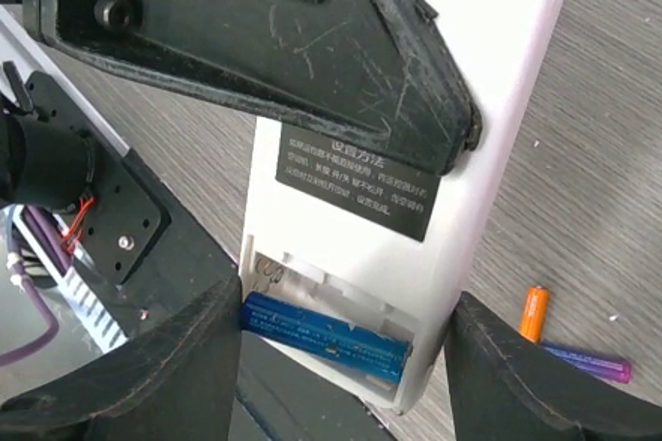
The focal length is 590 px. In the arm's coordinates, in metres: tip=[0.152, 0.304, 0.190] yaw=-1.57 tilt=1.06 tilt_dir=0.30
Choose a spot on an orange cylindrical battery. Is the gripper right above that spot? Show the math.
Orange cylindrical battery: pixel (538, 296)
Going straight down, the gripper lands at: (344, 298)
Gap right in the picture ≈ 0.017 m
Gap up in the picture ≈ 0.000 m
Picture right, in the arm's axes = (cos(yaw), sin(yaw)) = (cos(-1.57), sin(-1.57)) = (0.001, -1.000)
Picture up, in the arm's axes = (-sin(yaw), cos(yaw)) = (1.000, 0.001)
Move = gap right × picture right + gap up × picture up = 0.017 × (0.001, -1.000) + 0.000 × (1.000, 0.001) = (0.000, -0.017) m
Target = tip + move = (0.152, 0.304) + (0.000, -0.017) = (0.152, 0.287) m
Distance to move = √(0.000² + (-0.017)²) = 0.017 m
Lined up (within 0.02 m)? 0.017 < 0.02, so yes
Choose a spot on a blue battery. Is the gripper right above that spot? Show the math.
Blue battery: pixel (368, 351)
Going straight down, the gripper lands at: (344, 298)
Gap right in the picture ≈ 0.012 m
Gap up in the picture ≈ -0.012 m
Picture right, in the arm's axes = (cos(yaw), sin(yaw)) = (cos(-1.57), sin(-1.57)) = (0.001, -1.000)
Picture up, in the arm's axes = (-sin(yaw), cos(yaw)) = (1.000, 0.001)
Move = gap right × picture right + gap up × picture up = 0.012 × (0.001, -1.000) + (-0.012) × (1.000, 0.001) = (-0.012, -0.012) m
Target = tip + move = (0.152, 0.304) + (-0.012, -0.012) = (0.140, 0.292) m
Distance to move = √((-0.012)² + (-0.012)²) = 0.017 m
Lined up (within 0.02 m)? 0.017 < 0.02, so yes
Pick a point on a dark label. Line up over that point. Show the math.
Dark label: pixel (334, 171)
Going straight down, the gripper lands at: (344, 298)
Gap right in the picture ≈ 0.012 m
Gap up in the picture ≈ 0.026 m
Picture right, in the arm's axes = (cos(yaw), sin(yaw)) = (cos(-1.57), sin(-1.57)) = (0.001, -1.000)
Picture up, in the arm's axes = (-sin(yaw), cos(yaw)) = (1.000, 0.001)
Move = gap right × picture right + gap up × picture up = 0.012 × (0.001, -1.000) + 0.026 × (1.000, 0.001) = (0.026, -0.012) m
Target = tip + move = (0.152, 0.304) + (0.026, -0.012) = (0.178, 0.292) m
Distance to move = √(0.026² + (-0.012)²) = 0.029 m
Lined up already (within 0.02 m)? 0.029 ≥ 0.02, so no
